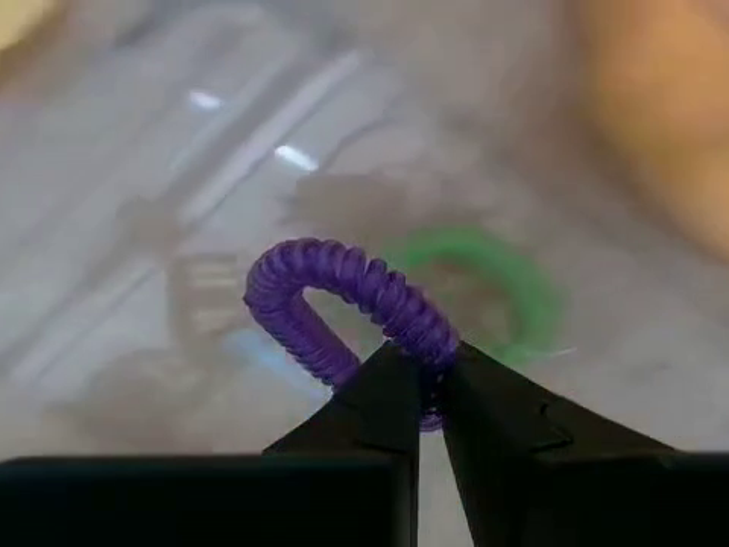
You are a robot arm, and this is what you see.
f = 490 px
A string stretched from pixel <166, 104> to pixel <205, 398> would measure 2.7 inches.
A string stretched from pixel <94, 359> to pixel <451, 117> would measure 3.9 inches.
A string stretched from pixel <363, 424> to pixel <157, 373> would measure 2.8 inches.
